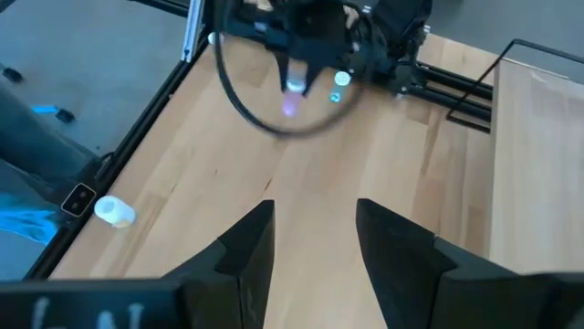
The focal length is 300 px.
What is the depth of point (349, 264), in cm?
45.0
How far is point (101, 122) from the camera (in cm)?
146.1
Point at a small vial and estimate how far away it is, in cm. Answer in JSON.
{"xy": [341, 77], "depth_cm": 52.3}
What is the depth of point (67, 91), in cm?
152.5
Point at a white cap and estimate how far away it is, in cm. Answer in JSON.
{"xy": [114, 211], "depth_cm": 40.8}
